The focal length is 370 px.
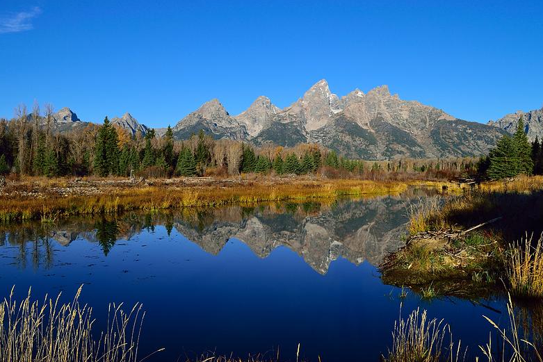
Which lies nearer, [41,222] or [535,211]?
[535,211]

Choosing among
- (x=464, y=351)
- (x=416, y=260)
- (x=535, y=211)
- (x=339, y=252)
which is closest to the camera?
(x=464, y=351)

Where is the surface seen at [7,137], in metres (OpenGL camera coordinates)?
(-50.97, 8.30, -70.10)

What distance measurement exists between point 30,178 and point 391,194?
4708cm

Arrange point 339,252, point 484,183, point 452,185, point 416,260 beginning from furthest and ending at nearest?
point 452,185, point 484,183, point 339,252, point 416,260

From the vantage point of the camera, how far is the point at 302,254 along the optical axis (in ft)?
53.7

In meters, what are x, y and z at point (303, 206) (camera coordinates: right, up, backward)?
(3.01, -2.43, -35.29)

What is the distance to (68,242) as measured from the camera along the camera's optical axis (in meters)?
16.3

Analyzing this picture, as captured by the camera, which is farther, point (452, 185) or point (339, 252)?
point (452, 185)

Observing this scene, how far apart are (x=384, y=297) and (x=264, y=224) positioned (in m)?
14.6

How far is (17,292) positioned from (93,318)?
126 inches

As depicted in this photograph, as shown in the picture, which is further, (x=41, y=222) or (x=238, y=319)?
(x=41, y=222)

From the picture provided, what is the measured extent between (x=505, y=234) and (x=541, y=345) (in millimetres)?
7142

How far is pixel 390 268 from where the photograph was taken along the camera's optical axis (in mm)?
12304

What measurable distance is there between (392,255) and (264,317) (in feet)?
22.3

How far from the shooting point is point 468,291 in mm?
9752

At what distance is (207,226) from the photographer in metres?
22.0

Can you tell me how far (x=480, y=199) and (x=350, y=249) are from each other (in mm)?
7516

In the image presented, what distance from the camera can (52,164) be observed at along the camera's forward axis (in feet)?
178

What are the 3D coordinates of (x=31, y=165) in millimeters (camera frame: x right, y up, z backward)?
(-38837, 2582, -59040)

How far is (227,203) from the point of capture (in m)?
33.8

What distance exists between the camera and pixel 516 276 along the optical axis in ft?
29.7

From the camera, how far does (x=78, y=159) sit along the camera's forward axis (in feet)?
221
